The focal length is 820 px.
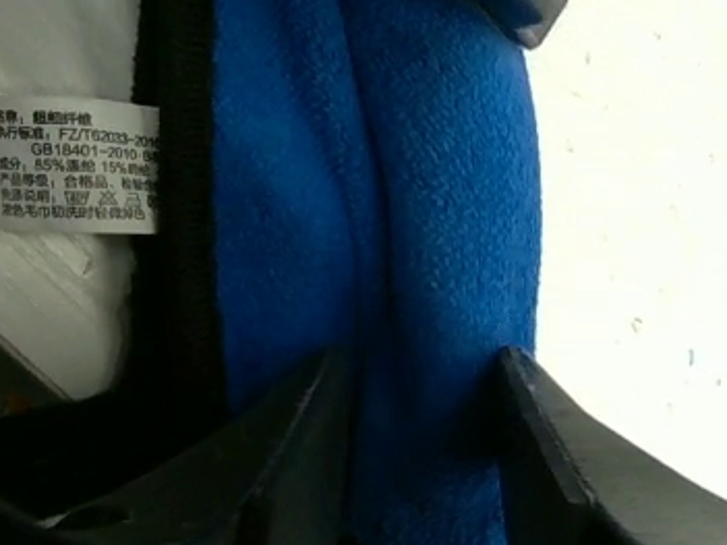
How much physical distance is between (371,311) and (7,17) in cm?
7.5

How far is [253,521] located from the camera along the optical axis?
0.077 meters

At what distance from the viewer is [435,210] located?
13.6 cm

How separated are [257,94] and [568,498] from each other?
0.088 meters

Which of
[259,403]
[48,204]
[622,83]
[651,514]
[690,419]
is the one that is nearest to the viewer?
[651,514]

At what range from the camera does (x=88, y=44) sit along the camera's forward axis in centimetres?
13.7

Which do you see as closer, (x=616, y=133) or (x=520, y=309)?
(x=520, y=309)

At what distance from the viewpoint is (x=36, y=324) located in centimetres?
13.6

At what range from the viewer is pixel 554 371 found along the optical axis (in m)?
0.209

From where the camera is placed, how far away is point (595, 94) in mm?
210

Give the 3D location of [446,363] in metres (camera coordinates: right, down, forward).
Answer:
(0.014, 0.015, 0.138)

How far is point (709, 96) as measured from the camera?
0.787 ft

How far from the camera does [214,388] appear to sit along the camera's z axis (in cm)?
14.3

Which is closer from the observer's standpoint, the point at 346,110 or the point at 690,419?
the point at 346,110

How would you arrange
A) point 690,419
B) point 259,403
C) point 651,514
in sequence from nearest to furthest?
1. point 651,514
2. point 259,403
3. point 690,419

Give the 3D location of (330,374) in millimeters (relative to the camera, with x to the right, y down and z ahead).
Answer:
(-5, 16, 130)

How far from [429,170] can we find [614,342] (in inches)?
4.38

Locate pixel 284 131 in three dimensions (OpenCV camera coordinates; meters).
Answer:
(-0.013, -0.024, 0.140)

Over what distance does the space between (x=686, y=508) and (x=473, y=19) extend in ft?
0.286

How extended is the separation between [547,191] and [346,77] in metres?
0.081

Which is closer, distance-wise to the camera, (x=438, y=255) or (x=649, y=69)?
(x=438, y=255)

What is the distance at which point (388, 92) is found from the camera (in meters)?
0.136

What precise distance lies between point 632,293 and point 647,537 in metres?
0.168
